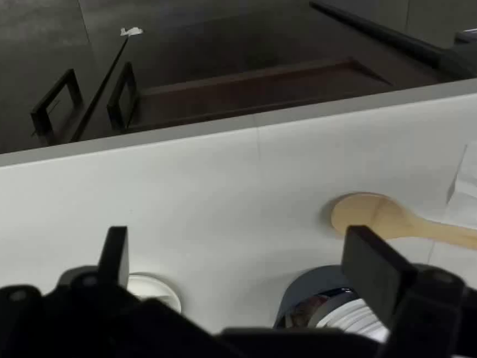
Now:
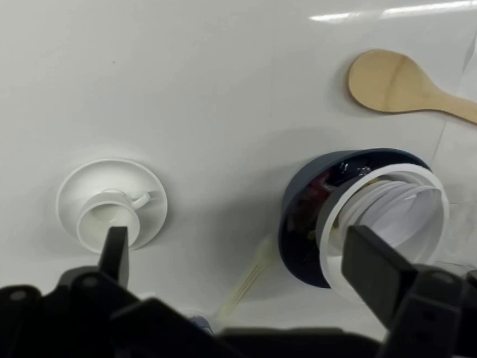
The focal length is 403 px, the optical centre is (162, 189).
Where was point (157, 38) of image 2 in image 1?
[162, 192]
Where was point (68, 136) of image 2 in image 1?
hidden
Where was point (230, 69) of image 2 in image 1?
[226, 210]
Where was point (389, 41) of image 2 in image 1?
[368, 186]
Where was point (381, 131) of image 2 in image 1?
hidden
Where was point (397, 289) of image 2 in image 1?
on the gripper
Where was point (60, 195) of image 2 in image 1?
hidden
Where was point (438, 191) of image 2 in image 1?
hidden
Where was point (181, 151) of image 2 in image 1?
[191, 266]
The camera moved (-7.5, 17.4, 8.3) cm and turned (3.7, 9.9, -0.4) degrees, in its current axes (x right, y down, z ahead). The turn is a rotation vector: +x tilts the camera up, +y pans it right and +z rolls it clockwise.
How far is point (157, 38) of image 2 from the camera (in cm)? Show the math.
In image 1: (162, 192)
Lens distortion: small
With the camera's turn undone = (162, 192) rotated by (-3.7, -9.9, 0.4) degrees = (91, 218)
Shift in y = 218 − 38 = 180 px
Pixels from centre = 218 − 189 = 29 px
Depth = (focal length × move down − pixels from centre × move ahead) / shift = (403 × 17.4 − 29 × 8.3) / 180 = (7012.2 − 240.7) / 180 = 6771.5 / 180 = 37.6 cm
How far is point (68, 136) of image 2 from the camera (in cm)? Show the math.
In image 1: hidden, so can't triangulate
Depth by eye ≈ 41.0 cm
